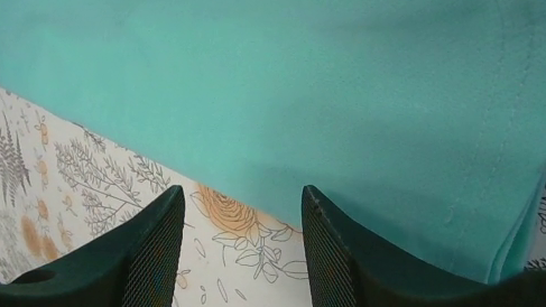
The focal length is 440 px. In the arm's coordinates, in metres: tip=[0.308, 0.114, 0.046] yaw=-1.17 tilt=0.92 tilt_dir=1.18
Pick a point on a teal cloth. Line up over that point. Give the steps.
Teal cloth: at (361, 31)
Going straight down, the gripper lands at: (299, 171)
Gap right in the picture: about 0.023 m
Gap up in the picture: about 0.054 m
Picture right, in the arm's axes = (cos(yaw), sin(yaw)) = (cos(-1.17), sin(-1.17)) = (0.390, -0.921)
Picture up, in the arm's axes = (-sin(yaw), cos(yaw)) = (0.921, 0.390)
Move = gap right * picture right + gap up * picture up = 0.023 * (0.390, -0.921) + 0.054 * (0.921, 0.390) = (0.059, 0.000) m
Goal = tip + move = (0.308, 0.114) + (0.059, 0.000) = (0.367, 0.114) m
Length of the move = sqrt(0.059^2 + 0.000^2) = 0.059 m
Lined up already (within 0.02 m)? 0.059 >= 0.02, so no
